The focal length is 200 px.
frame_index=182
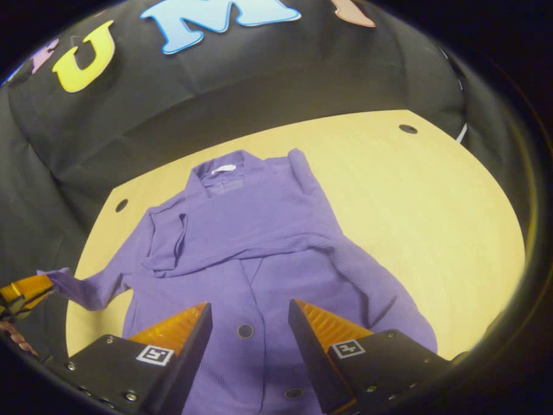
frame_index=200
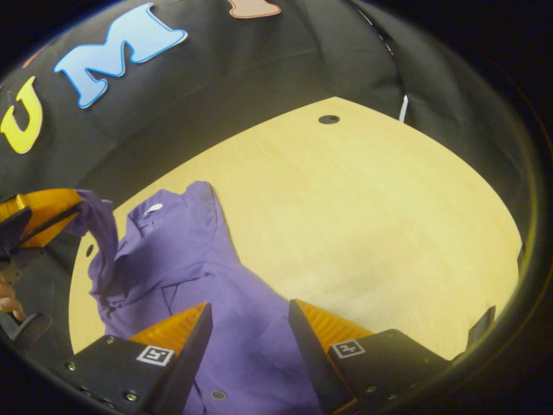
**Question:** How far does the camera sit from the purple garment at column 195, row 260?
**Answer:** 0.257 metres

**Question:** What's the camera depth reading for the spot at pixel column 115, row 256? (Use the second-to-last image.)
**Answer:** 0.300 metres

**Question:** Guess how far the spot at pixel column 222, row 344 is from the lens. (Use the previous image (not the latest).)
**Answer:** 0.166 metres

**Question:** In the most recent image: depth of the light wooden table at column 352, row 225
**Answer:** 0.249 metres

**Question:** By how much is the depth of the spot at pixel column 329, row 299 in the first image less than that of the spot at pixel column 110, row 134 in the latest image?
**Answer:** 0.153 metres

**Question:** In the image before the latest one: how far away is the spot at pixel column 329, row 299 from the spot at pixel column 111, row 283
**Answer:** 0.372 metres

